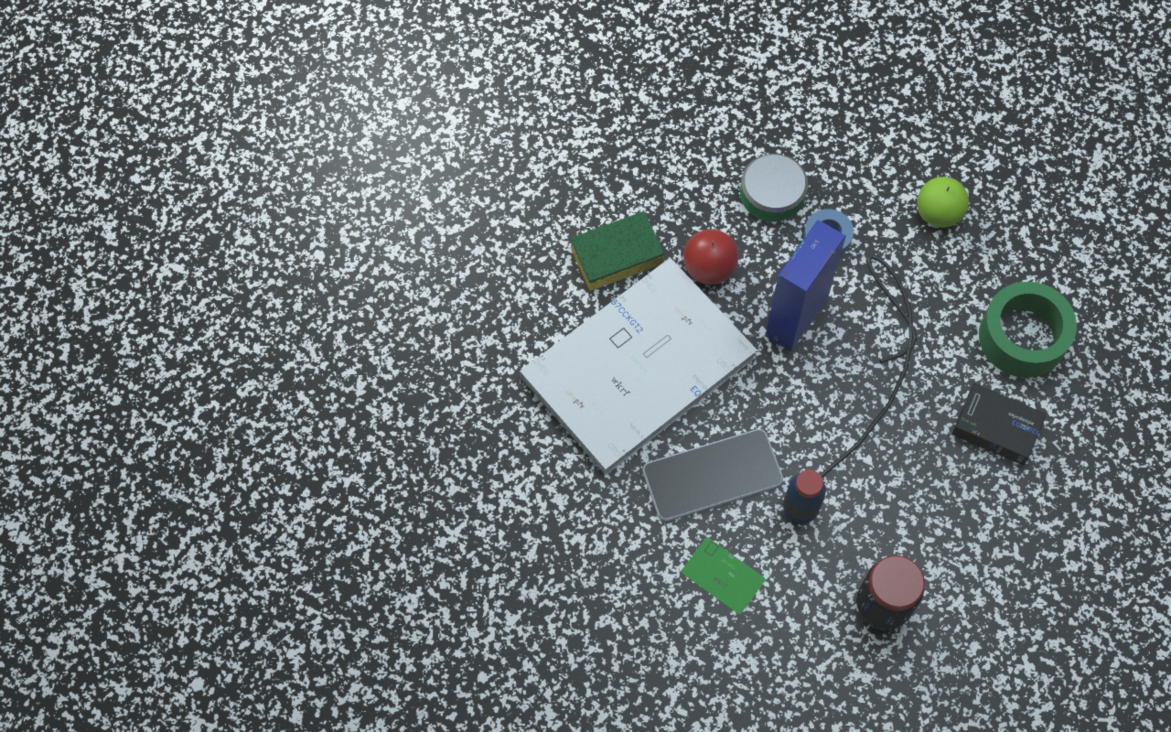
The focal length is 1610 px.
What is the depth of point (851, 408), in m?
1.974
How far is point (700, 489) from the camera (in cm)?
192.8
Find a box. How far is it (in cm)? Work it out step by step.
Pixel: (999, 424)
Opposite edges: (962, 409), (1036, 440)
Span in pixels = √((1036 − 962)² + (440 − 409)²) = 80 px
Actual span ≈ 9.3 cm
Distance = focal length × actual span ÷ span in pixels = 1610 × 9.3 ÷ 80 = 187.2 cm
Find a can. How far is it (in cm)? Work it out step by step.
Pixel: (773, 188)
Opposite edges: (740, 188), (807, 188)
Span in pixels = 807 − 740 = 67 px
Actual span ≈ 8.5 cm
Distance = focal length × actual span ÷ span in pixels = 1610 × 8.5 ÷ 67 = 204.3 cm
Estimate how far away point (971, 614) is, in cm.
187.3
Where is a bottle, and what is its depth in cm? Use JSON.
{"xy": [804, 497], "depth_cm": 185.0}
